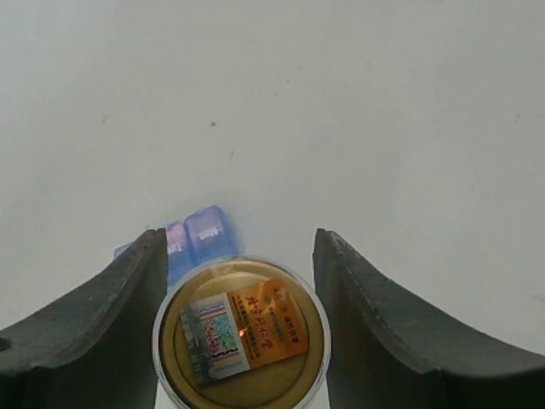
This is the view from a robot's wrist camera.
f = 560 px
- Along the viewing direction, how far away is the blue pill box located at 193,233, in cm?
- That's 39.1 cm.
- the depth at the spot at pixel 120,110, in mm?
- 481 mm.
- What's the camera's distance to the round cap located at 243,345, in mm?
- It's about 115 mm away.
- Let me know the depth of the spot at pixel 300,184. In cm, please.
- 40.9 cm or so.
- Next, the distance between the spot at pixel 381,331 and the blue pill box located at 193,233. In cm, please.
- My estimate is 31.5 cm.
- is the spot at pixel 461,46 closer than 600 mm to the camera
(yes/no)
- yes
